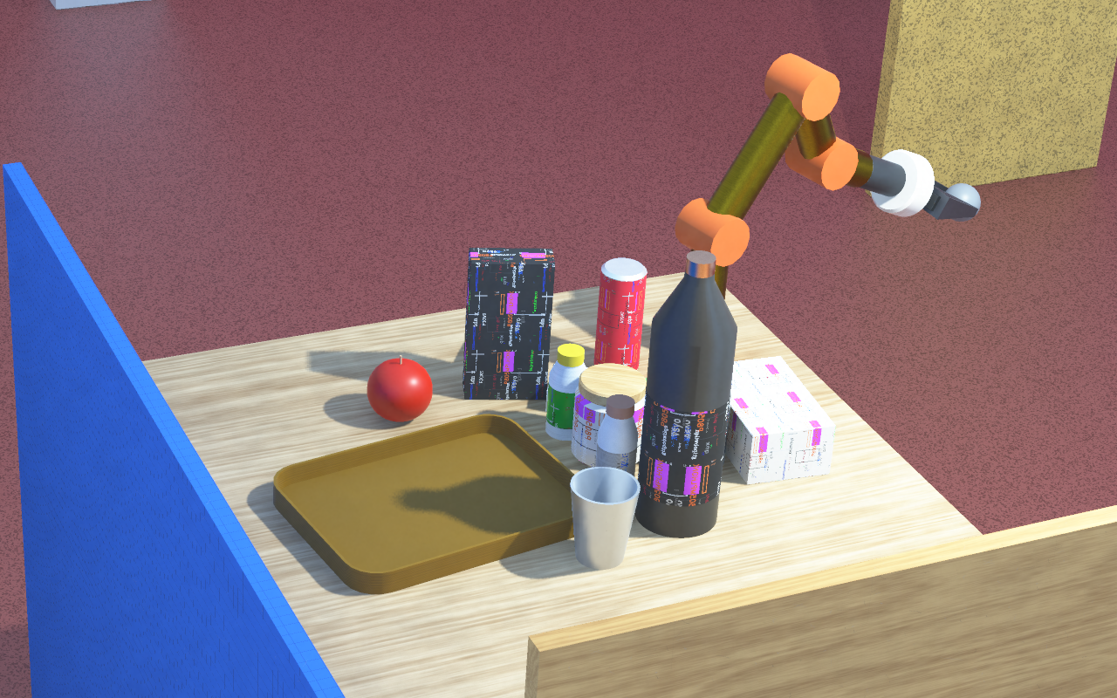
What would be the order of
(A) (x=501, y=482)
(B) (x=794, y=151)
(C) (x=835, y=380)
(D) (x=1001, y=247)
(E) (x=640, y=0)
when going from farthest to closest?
(E) (x=640, y=0), (D) (x=1001, y=247), (C) (x=835, y=380), (B) (x=794, y=151), (A) (x=501, y=482)

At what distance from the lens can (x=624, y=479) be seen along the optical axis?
2.577 metres

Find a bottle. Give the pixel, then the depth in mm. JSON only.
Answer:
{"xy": [564, 391], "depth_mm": 2758}

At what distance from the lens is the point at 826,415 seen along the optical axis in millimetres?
2746

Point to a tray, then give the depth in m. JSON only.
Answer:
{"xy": [428, 502], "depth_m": 2.657}

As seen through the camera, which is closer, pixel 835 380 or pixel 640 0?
pixel 835 380

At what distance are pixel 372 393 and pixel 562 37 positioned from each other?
10.315 feet

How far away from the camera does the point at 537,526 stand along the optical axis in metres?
2.589

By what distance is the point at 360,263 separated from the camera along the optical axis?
4778 millimetres

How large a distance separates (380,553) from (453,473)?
175 millimetres

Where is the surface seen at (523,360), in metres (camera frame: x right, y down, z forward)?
(-0.040, 0.013, 2.834)

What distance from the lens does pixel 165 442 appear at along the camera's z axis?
2241mm

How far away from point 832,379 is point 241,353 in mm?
1800

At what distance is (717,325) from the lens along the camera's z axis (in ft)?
8.280

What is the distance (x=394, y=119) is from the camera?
5.360 meters

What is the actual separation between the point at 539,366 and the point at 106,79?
2850 mm

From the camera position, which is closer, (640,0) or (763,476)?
(763,476)

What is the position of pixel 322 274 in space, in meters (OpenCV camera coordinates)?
(-0.447, -0.141, 4.728)

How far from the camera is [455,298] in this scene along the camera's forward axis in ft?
15.340
